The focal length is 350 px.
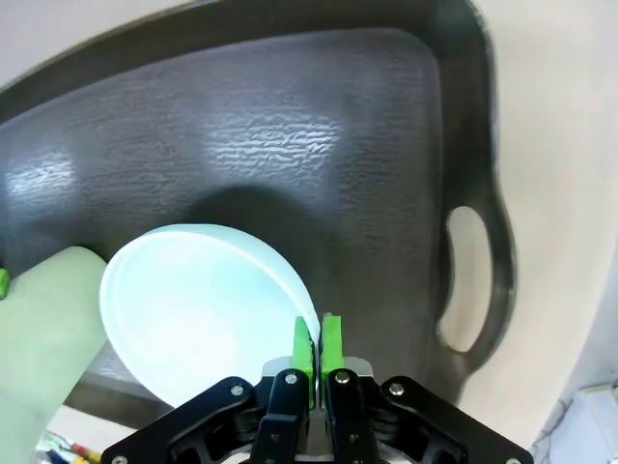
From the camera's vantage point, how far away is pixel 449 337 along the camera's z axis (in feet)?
0.611

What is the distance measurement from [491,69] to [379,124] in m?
0.057

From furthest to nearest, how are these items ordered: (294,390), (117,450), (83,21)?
1. (83,21)
2. (294,390)
3. (117,450)

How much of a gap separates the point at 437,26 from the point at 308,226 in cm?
11.4

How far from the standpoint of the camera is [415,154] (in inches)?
6.17

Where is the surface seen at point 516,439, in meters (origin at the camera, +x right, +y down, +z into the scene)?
(0.186, 0.180, 0.242)

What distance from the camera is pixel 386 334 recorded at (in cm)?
20.0

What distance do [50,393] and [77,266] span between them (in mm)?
83

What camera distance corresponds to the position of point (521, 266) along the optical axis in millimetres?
176

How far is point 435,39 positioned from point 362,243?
106 millimetres

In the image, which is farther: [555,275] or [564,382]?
[564,382]

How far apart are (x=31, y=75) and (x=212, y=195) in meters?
0.133

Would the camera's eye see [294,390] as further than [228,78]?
No

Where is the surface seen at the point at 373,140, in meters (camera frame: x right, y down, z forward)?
(0.029, -0.046, 0.157)

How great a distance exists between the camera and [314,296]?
0.635 ft

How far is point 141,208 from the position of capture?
0.185 m

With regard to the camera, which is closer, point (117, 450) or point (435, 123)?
point (117, 450)

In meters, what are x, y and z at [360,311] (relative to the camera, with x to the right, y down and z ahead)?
(0.029, 0.041, 0.195)

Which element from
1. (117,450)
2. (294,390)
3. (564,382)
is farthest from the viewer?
(564,382)

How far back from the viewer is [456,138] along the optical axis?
14.5 cm

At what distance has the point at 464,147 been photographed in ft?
0.467

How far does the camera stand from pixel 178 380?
0.572 feet
